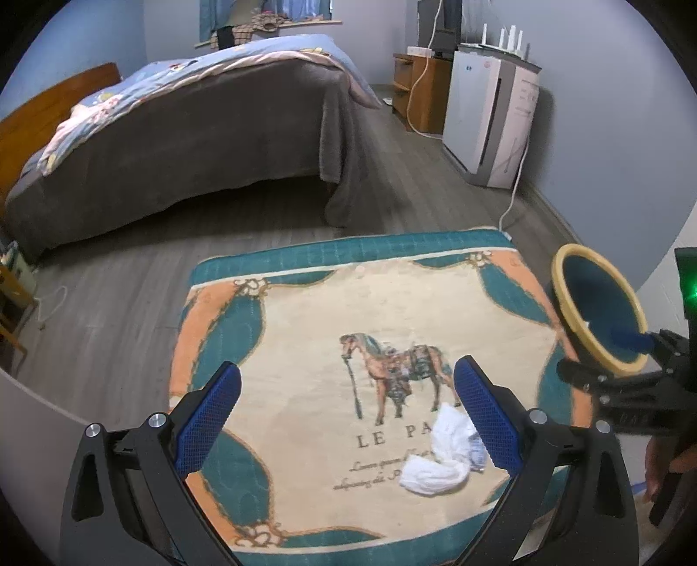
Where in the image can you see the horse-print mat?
[305, 331]

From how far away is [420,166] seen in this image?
1.071m

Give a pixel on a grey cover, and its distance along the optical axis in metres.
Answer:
[196, 144], 0.587 metres

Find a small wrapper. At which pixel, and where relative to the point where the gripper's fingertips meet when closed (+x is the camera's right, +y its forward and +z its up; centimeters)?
[444,457], offset (8.9, 7.2, -12.4)

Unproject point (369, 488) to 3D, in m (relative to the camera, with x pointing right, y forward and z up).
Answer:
(0.019, 0.195, -0.184)

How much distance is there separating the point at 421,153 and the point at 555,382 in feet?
4.026

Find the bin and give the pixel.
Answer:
[594, 305]

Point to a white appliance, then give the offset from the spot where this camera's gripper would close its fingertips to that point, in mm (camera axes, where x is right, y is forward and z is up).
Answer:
[490,126], offset (534, 647, 642)

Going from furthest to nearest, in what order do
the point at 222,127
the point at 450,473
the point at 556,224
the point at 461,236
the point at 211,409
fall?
the point at 556,224, the point at 222,127, the point at 461,236, the point at 450,473, the point at 211,409

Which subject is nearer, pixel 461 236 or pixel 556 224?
pixel 461 236

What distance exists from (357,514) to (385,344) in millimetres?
186

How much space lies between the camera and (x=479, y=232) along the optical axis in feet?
1.308

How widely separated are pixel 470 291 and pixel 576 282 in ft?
0.975

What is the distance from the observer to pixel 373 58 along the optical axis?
216.2 cm

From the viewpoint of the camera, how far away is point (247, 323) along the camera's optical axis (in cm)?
30.6

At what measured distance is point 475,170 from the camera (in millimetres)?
938

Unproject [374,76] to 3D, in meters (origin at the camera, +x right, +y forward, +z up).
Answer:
(0.292, 2.345, 2.400)

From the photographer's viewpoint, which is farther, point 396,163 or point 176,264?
point 396,163

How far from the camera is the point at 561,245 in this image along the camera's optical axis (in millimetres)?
768

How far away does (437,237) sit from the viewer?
1.261 feet

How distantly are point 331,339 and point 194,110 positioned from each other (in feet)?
2.315

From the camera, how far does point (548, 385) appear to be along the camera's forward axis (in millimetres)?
240
